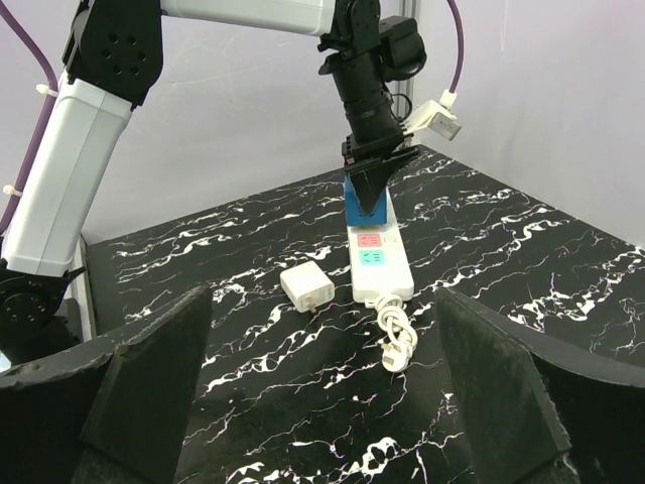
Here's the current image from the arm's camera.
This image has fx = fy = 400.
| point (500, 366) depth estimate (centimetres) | 9.5 |
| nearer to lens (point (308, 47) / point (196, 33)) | point (196, 33) |
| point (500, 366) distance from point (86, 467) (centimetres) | 9.1 |
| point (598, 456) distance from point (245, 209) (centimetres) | 70.9 |
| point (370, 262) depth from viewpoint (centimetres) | 54.9 |
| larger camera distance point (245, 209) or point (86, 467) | point (245, 209) |
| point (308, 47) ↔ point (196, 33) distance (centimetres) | 21.0 |
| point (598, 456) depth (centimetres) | 6.3 |
